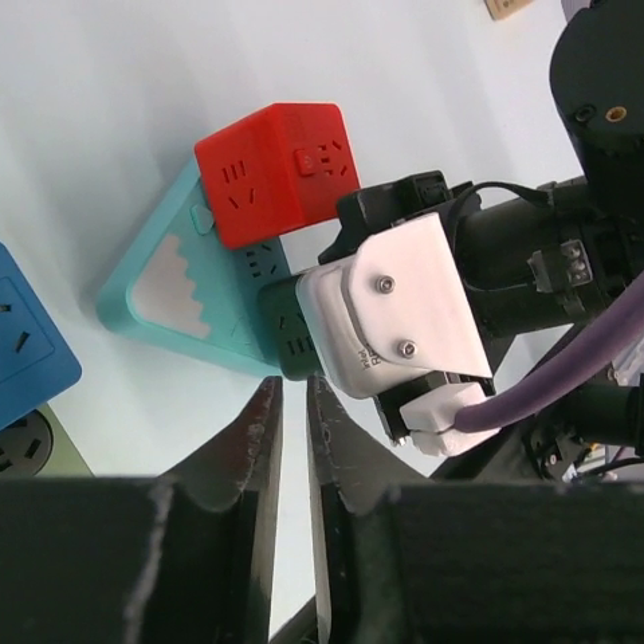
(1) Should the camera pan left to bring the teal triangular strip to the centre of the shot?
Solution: Yes.
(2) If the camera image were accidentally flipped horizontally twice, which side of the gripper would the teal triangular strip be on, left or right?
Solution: Left.
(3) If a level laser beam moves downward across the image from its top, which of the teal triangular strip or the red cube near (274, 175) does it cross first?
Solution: The red cube.
